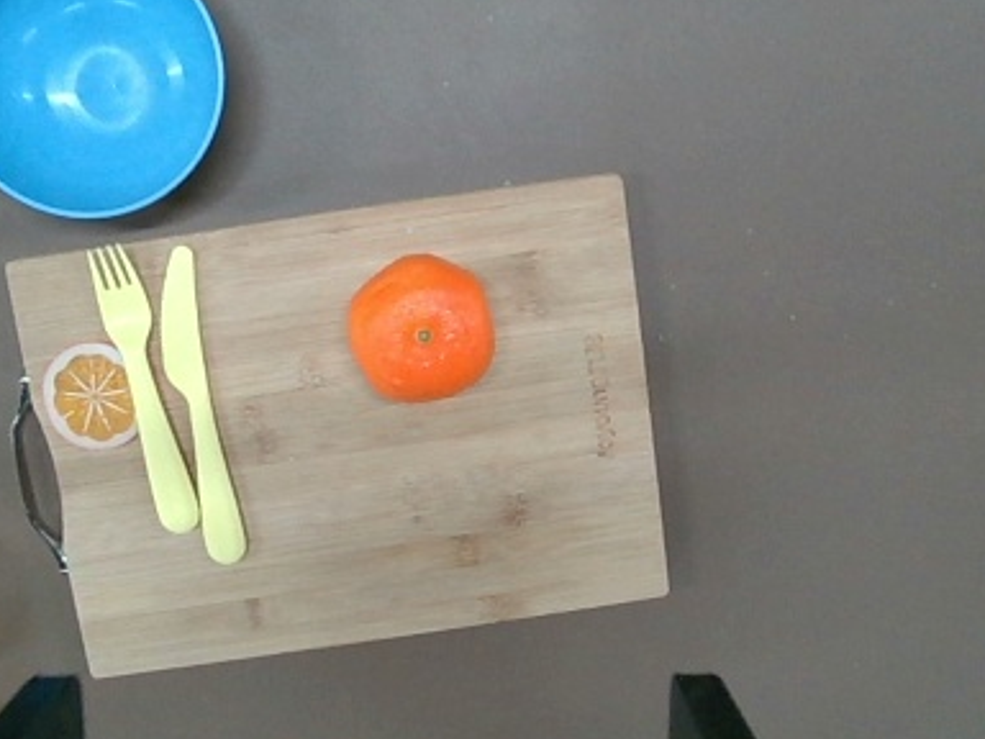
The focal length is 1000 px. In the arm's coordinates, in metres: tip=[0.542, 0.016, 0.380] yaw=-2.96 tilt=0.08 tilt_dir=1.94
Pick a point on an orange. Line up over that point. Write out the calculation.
Orange: pixel (419, 322)
Spot straight below the gripper: (409, 341)
Offset right in the picture ≈ 0.005 m
Offset up in the picture ≈ 0.008 m
Picture right, in the arm's axes = (cos(yaw), sin(yaw)) = (cos(-2.96), sin(-2.96)) = (-0.984, -0.181)
Picture up, in the arm's axes = (-sin(yaw), cos(yaw)) = (0.181, -0.984)
Move = offset right × picture right + offset up × picture up = 0.005 × (-0.984, -0.181) + 0.008 × (0.181, -0.984) = (-0.003, -0.009) m
Goal = tip + move = (0.542, 0.016) + (-0.003, -0.009) = (0.539, 0.007) m
Distance to move = √((-0.003)² + (-0.009)²) = 0.009 m
Lined up to begin with (within 0.02 m)? 0.009 < 0.02, so yes
